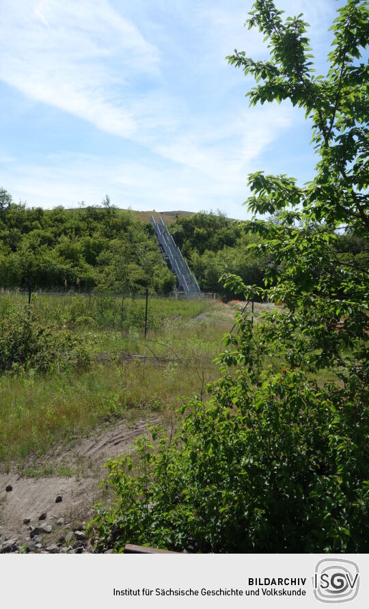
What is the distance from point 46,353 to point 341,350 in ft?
26.0

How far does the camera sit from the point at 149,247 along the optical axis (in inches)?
1374

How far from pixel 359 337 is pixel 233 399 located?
1.07m

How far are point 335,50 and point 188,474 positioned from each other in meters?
3.80

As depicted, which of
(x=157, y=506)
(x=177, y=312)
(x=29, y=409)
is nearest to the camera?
(x=157, y=506)

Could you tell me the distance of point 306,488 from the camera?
3.05 metres

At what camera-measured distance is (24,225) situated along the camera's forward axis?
3484 centimetres

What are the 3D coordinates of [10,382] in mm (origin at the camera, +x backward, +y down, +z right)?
(-8266, 1673, -3734)

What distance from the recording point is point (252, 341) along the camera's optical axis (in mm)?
3158

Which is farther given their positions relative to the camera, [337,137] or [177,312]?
[177,312]

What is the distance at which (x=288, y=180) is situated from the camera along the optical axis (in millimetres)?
3441

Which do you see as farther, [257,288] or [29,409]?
[29,409]

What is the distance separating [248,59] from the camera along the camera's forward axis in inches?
141

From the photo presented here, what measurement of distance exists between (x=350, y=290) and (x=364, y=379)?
2.87 feet

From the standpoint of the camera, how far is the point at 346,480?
244cm

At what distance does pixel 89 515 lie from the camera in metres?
4.08

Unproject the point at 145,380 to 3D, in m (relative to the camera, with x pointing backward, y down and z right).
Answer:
(-8.20, 1.61, -0.82)

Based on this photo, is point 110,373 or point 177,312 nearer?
point 110,373

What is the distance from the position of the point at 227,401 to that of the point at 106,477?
234 centimetres

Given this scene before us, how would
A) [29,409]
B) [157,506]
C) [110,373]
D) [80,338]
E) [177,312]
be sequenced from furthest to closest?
[177,312], [80,338], [110,373], [29,409], [157,506]

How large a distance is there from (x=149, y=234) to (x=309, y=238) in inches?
1611

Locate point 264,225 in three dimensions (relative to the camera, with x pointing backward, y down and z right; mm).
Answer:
(-3369, -694, 697)

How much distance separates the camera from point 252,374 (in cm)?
314
